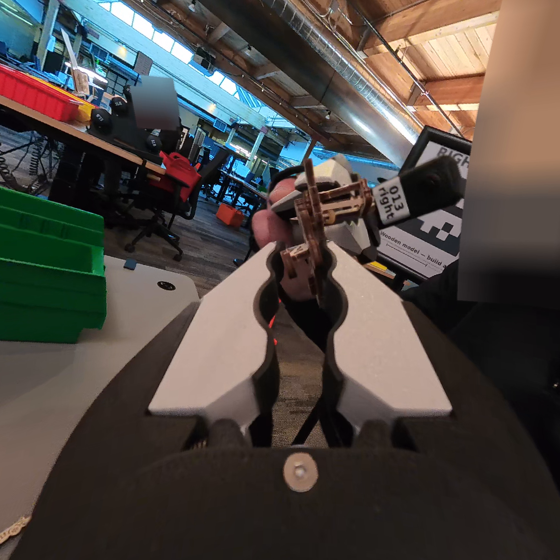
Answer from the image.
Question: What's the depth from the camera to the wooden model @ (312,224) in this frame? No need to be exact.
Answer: 13 centimetres

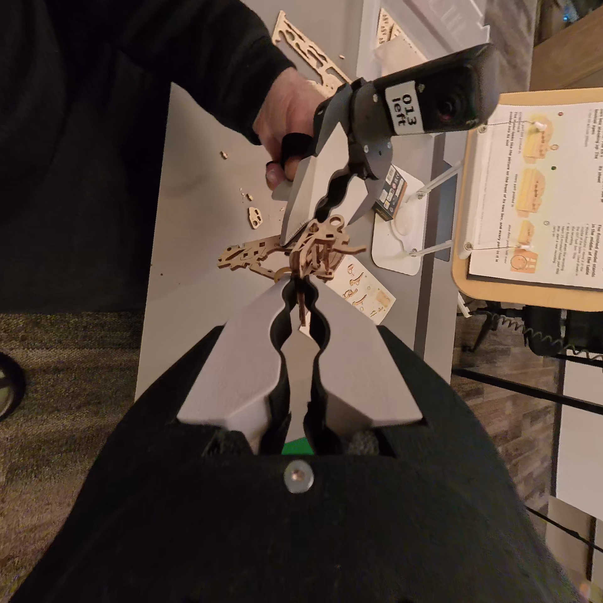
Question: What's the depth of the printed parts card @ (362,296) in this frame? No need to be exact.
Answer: 50 centimetres

